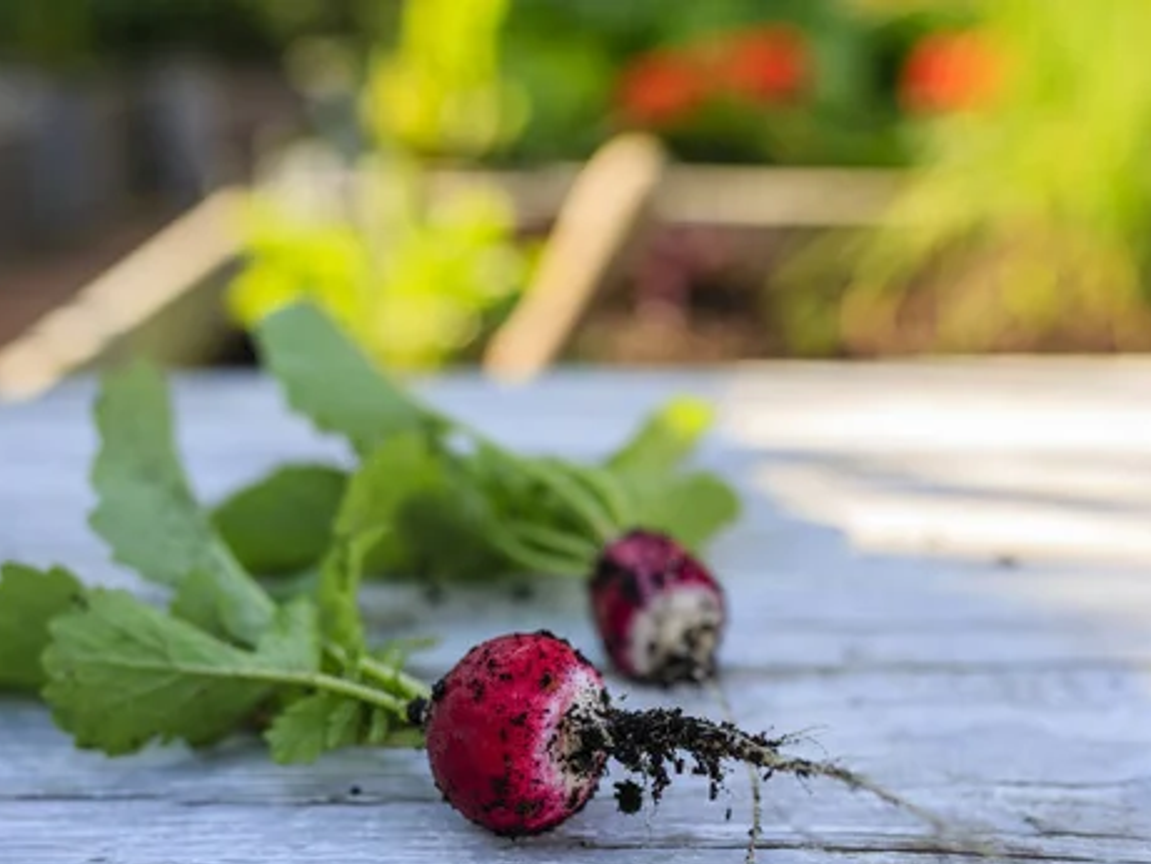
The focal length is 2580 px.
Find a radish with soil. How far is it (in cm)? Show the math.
Position in the image: (568, 737)
Edges: (408, 712), (912, 807)
Span in the image = √((912 − 408)² + (807 − 712)²) = 513 px
True span ≈ 8.0 cm
Distance from the camera = focal length × true span / span in the image = 2580 × 8.0 / 513 = 40.2 cm
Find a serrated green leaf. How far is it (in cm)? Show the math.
Position in the image: (163, 503)
Edges: (103, 378), (240, 640)
Span in the image = √((240 − 103)² + (640 − 378)²) = 296 px
True span ≈ 5.2 cm
Distance from the camera = focal length × true span / span in the image = 2580 × 5.2 / 296 = 45.3 cm
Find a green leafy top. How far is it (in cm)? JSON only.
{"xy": [153, 645], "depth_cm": 42.3}
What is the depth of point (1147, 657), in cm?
46.7
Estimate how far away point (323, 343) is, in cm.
48.1
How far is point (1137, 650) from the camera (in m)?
0.47
